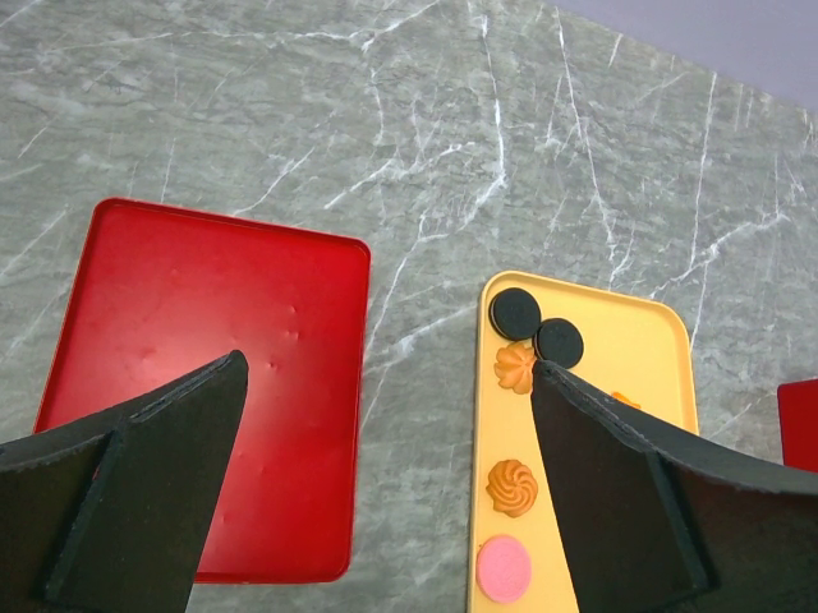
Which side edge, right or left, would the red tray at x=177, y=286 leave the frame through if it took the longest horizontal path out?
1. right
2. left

1

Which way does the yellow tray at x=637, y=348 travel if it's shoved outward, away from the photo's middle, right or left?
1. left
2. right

2

